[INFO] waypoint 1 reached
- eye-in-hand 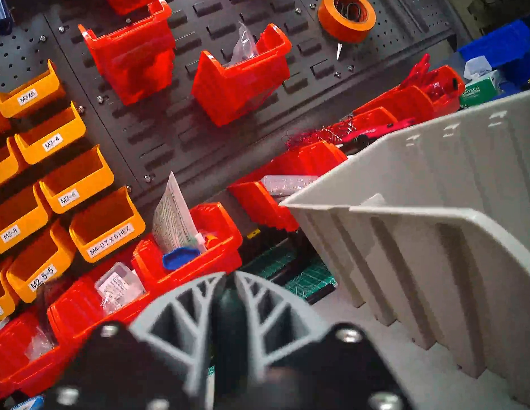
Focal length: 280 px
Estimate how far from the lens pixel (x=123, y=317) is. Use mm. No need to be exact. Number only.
242
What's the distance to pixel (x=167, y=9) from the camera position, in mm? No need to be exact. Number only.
283
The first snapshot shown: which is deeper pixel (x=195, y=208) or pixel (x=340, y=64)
pixel (x=340, y=64)
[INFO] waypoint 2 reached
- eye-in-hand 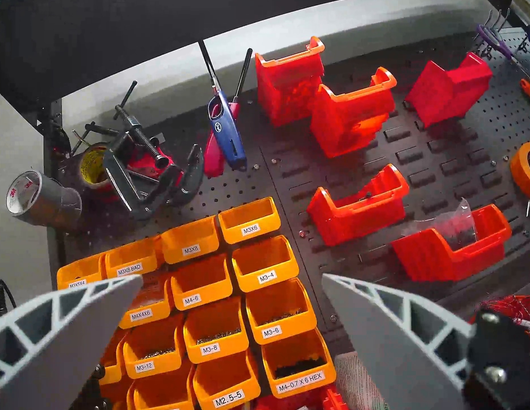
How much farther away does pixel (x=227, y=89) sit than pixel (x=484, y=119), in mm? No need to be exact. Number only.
188
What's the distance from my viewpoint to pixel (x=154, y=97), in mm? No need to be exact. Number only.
748
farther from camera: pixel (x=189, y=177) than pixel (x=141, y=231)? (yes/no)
No.
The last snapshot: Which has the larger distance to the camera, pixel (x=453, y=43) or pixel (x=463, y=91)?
pixel (x=453, y=43)
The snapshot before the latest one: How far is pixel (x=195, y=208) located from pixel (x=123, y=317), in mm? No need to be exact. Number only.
198
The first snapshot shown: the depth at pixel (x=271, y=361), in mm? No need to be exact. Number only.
69
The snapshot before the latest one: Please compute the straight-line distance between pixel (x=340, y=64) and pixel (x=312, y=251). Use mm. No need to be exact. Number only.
391
